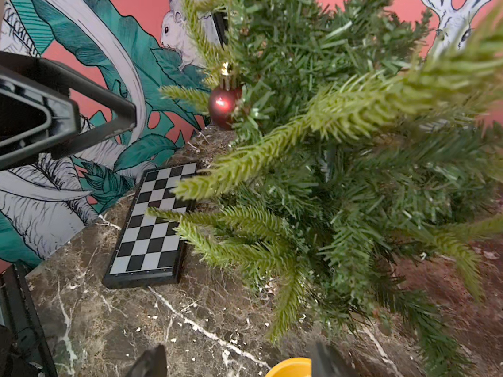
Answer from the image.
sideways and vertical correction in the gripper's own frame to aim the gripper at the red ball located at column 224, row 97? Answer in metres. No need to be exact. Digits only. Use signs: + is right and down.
(-0.01, -0.06)
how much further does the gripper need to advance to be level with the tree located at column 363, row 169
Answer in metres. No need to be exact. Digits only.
0.13
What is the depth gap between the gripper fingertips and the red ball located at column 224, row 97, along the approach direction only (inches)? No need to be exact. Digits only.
5
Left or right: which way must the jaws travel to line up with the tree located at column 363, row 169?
right
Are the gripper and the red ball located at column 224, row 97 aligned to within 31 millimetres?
No.
